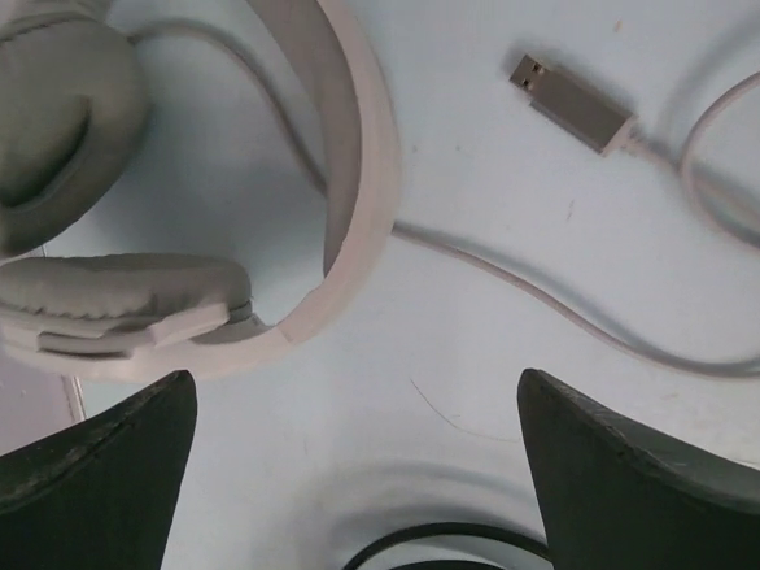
The gripper needs to line up with the white headphones at (13,113); what side-to-side move does that take (inches)? Number only. Use signs: + is left.
5.3

How far ahead of the fingertips, in the direction they point, is the white headphones at (13,113) (inches)? Number only.
4.5

